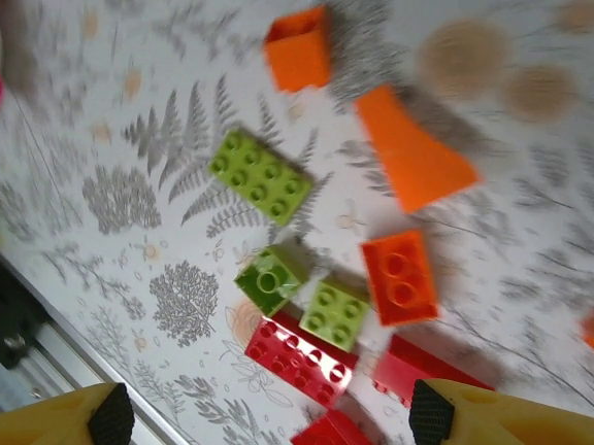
1. If the gripper ignored the item closer to the image's top edge, which of the red lego at 308,363 or the green brick at 251,170 would it pick?
The red lego.
2. Pulling a blind down over this picture from the top, which disappears first: the green brick at 251,170 or the red lego at 308,363?
The green brick.
